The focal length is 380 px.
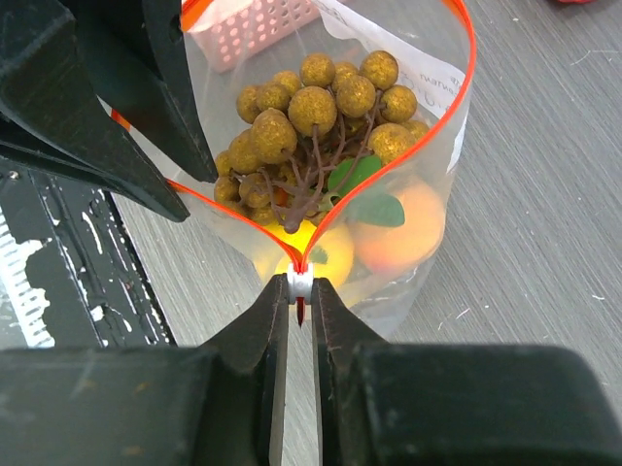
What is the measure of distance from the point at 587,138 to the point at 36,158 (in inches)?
19.25

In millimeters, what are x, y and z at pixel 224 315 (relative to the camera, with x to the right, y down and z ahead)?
(-81, 77, 381)

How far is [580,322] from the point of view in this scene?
0.374m

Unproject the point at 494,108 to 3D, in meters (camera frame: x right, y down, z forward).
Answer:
(0.205, -0.141, 0.413)

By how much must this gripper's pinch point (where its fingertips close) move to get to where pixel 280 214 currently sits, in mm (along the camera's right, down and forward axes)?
(-12, -31, 72)

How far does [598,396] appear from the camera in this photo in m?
0.032

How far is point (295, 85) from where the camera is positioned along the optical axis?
0.788ft

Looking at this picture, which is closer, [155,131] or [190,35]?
[155,131]

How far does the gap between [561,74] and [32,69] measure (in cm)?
50.2

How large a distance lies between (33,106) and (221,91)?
1.187 feet

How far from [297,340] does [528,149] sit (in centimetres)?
31.5

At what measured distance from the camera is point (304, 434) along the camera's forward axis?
362 mm

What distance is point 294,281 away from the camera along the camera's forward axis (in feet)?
0.447

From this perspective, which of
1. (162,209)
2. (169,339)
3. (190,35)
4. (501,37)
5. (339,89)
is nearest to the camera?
(162,209)

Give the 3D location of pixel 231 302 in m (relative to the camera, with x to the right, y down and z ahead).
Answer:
(-0.074, 0.065, 0.383)

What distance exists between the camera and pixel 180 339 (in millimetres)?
378

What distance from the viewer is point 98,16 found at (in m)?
0.127

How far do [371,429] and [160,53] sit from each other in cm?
13.4

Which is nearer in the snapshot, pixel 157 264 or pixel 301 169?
pixel 301 169

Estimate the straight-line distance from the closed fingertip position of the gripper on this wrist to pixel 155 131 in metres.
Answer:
0.098

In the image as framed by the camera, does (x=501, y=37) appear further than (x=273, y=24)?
Yes

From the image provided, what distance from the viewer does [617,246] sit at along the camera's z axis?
1.266ft

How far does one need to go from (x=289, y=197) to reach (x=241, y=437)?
0.589ft

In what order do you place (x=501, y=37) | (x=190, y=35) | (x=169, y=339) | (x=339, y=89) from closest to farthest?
(x=339, y=89) → (x=190, y=35) → (x=169, y=339) → (x=501, y=37)

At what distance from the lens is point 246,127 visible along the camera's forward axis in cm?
41.4

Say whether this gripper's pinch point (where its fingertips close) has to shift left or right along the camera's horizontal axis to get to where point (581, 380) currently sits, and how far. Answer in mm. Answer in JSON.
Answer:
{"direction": "right", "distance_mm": 26}

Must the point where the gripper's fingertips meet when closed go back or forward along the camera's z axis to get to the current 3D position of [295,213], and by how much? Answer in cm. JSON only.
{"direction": "forward", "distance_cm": 6.2}
